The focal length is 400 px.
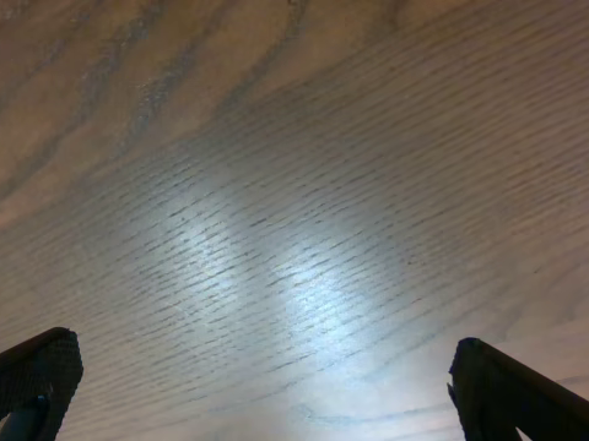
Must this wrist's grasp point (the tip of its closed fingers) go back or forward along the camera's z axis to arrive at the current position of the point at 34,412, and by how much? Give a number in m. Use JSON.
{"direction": "back", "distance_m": 0.018}

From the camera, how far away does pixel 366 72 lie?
16.0 centimetres

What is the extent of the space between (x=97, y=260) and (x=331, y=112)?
5.29 inches

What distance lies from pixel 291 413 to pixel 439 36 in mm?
223

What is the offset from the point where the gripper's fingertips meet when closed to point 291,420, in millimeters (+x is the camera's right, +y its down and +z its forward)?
(6, 94, 161)

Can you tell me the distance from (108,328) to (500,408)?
197 millimetres

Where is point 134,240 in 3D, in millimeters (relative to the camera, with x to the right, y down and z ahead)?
(-78, 10, 189)

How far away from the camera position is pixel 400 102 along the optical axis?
0.544 ft

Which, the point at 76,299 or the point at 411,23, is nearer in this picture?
the point at 411,23

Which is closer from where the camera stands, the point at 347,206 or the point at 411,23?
the point at 411,23

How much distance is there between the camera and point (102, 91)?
15.6 centimetres

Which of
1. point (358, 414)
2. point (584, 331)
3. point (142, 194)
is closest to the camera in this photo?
point (142, 194)

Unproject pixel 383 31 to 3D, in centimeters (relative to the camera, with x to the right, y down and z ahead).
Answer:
(3.3, -7.2, 15.3)

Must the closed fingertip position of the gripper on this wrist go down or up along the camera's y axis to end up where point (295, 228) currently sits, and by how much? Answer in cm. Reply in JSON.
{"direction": "up", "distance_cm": 3.1}

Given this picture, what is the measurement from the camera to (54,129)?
6.37 inches

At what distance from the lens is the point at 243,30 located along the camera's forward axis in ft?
0.490

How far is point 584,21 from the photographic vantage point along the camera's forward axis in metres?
0.156

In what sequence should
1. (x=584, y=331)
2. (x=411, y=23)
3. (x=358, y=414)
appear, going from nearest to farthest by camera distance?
(x=411, y=23) < (x=584, y=331) < (x=358, y=414)

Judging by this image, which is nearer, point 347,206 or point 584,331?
point 347,206

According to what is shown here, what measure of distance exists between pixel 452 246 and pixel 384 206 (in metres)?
0.042

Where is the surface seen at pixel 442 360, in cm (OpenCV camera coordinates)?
(8.5, 8.1, 23.6)

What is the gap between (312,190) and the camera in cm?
18.2

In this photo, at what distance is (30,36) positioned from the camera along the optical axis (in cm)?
14.5

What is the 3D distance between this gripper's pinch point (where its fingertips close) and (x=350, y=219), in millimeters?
107

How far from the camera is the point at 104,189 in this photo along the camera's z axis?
0.176m

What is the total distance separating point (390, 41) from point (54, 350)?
151 mm

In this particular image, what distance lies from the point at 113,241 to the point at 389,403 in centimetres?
19.0
